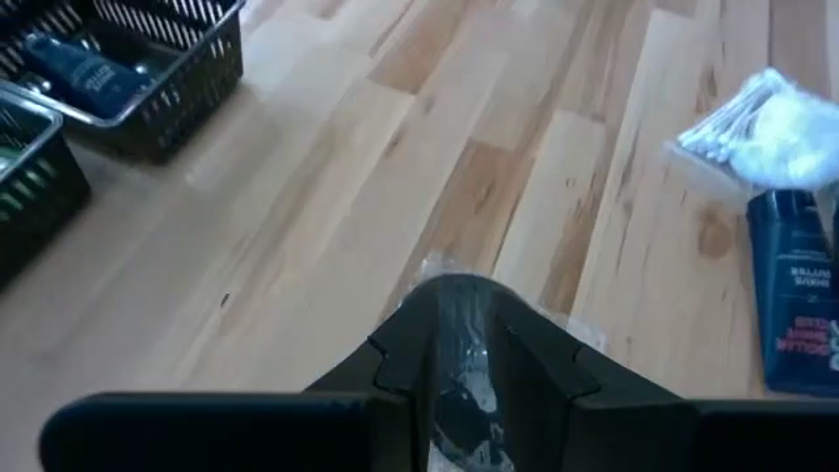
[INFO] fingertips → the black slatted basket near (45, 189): 0.219 meters.
